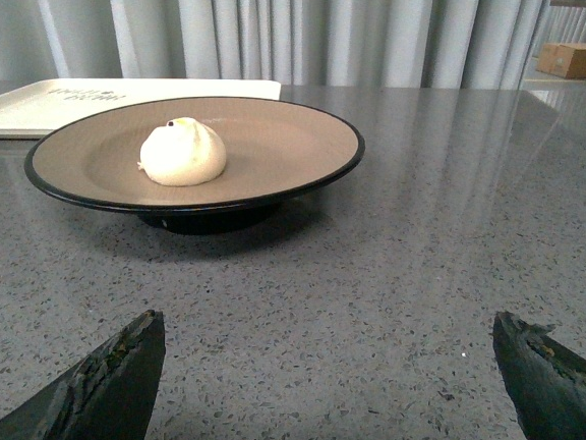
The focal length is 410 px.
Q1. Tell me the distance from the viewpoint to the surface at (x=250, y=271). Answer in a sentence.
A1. I'd say 22.7 cm.

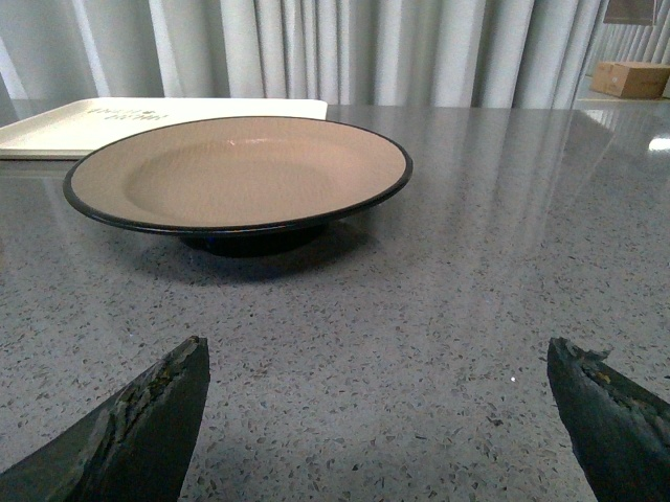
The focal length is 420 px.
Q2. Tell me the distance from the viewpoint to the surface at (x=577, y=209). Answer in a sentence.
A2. I'd say 33.3 cm.

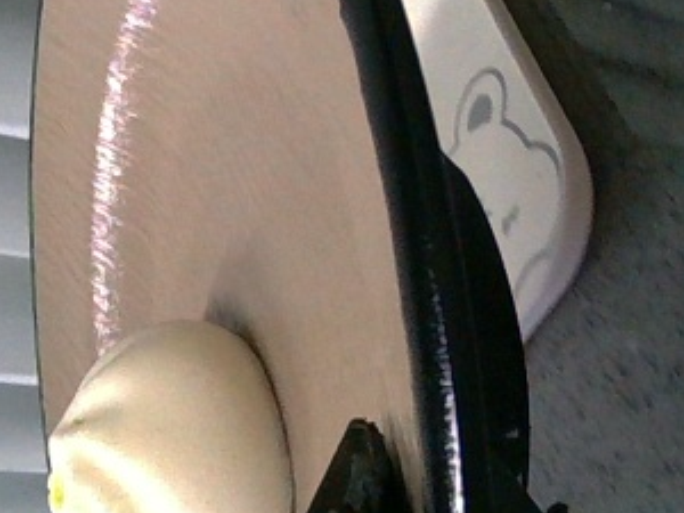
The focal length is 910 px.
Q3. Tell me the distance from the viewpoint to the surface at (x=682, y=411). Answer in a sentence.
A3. I'd say 22.0 cm.

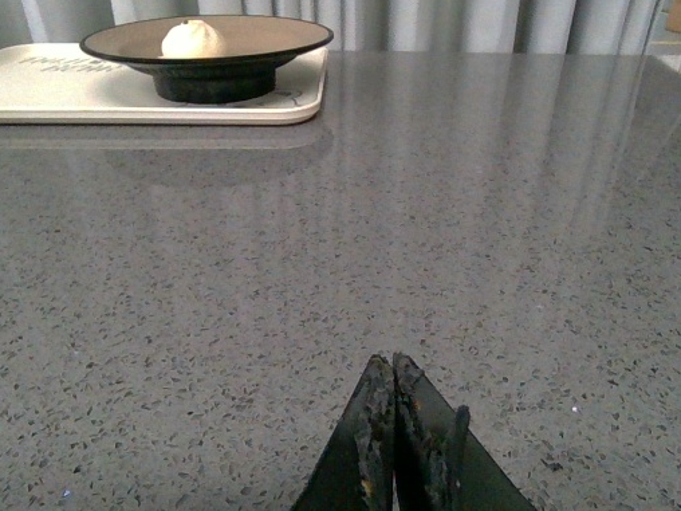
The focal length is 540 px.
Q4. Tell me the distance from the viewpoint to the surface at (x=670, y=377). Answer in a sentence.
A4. I'd say 18.9 cm.

